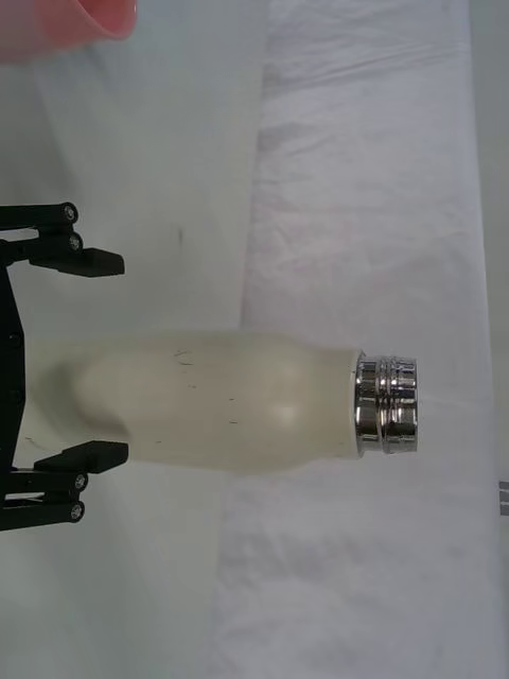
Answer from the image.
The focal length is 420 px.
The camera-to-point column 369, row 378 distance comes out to 16.2 cm.
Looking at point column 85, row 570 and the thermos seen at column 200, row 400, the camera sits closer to the thermos seen at column 200, row 400.
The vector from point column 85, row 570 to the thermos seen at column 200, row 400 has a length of 22.1 cm.
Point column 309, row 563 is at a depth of 52.3 cm.
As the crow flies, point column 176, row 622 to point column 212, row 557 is 8.8 cm.
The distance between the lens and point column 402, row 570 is 48.4 cm.
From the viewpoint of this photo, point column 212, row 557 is 49.5 cm away.
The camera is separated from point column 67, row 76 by 29.6 cm.
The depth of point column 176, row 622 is 41.5 cm.
